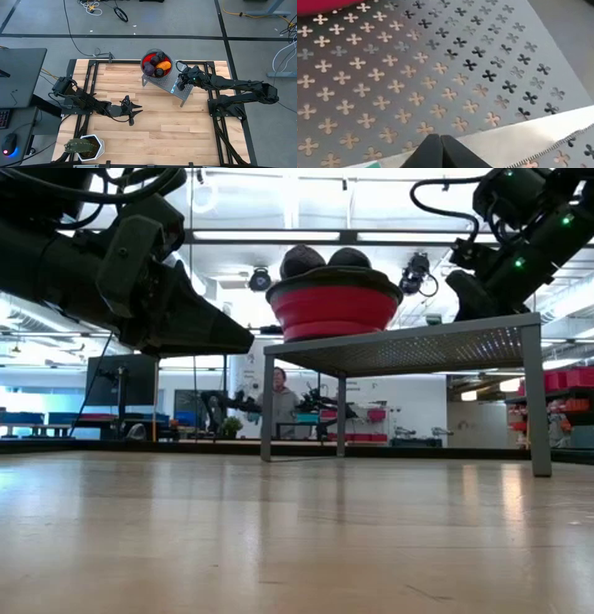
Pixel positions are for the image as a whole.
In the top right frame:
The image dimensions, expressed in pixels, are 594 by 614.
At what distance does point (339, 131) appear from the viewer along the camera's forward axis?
0.368 ft

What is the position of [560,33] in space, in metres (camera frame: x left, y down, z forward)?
(-0.717, -0.315, 1.886)

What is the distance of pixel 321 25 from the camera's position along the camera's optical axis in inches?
5.78

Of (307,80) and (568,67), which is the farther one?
(568,67)

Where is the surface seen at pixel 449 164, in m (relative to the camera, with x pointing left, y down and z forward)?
(-0.001, 0.024, 0.083)

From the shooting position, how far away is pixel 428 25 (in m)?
0.163

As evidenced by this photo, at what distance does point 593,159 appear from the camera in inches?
5.41

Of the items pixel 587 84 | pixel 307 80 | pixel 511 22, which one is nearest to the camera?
pixel 307 80

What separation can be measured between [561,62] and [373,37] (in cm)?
10.7

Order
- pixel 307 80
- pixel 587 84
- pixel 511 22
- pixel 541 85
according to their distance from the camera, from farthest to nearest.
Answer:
1. pixel 587 84
2. pixel 511 22
3. pixel 541 85
4. pixel 307 80

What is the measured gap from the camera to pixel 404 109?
12.5 cm

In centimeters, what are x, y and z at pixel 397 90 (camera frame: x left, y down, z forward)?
(2.3, 0.3, 13.1)

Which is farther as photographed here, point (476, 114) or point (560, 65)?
point (560, 65)

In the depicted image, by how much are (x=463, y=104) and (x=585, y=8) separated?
226.1cm

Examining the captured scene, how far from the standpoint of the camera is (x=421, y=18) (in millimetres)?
166

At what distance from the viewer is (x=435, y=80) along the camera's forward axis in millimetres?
139

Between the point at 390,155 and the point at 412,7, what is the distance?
95 mm

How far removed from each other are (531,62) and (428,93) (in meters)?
0.065

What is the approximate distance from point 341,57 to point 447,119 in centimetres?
6.0

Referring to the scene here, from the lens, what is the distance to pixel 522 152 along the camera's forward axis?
130 millimetres

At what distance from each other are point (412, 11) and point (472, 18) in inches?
1.45

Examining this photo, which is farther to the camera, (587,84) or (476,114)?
(587,84)

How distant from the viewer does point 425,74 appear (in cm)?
14.0
